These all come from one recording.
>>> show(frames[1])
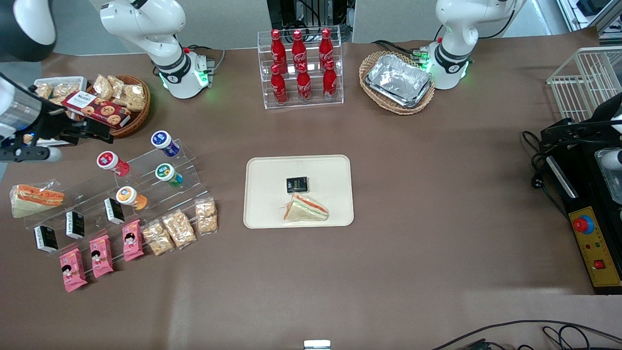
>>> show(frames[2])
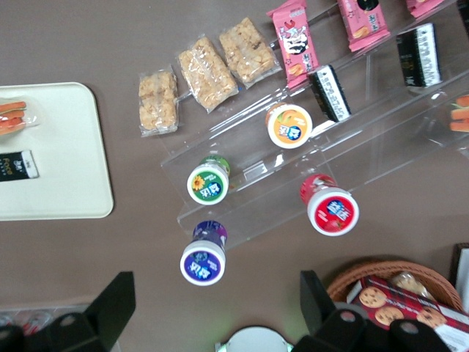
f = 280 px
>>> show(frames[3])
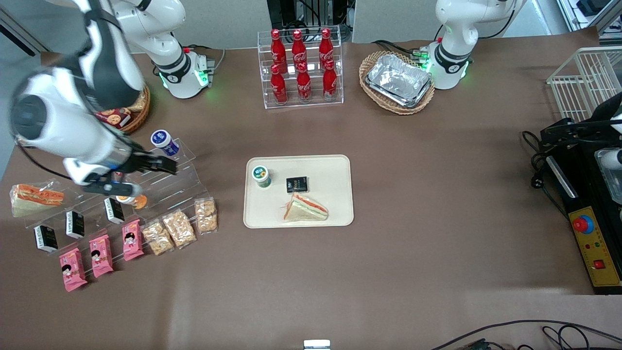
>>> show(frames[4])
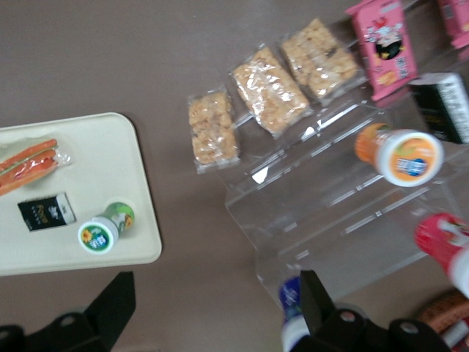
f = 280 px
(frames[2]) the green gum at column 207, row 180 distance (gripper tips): 23.0 cm
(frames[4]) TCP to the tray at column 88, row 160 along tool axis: 31.9 cm
